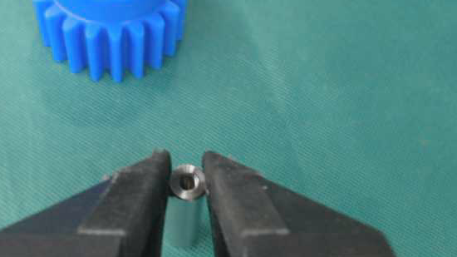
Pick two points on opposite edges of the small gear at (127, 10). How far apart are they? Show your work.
Actual size ≈ 6.0 cm
Edge pixels: (35, 10), (185, 10)
Size in the image = 185 - 35 = 150 px
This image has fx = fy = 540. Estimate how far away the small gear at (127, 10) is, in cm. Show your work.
Depth = focal length * actual size / size in the image = 540 * 6.0 / 150 = 21.6 cm
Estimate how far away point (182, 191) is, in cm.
13.9
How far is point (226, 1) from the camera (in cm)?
25.7
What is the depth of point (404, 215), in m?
0.21
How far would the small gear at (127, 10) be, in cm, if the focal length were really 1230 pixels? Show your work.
Depth = focal length * actual size / size in the image = 1230 * 6.0 / 150 = 49.2 cm
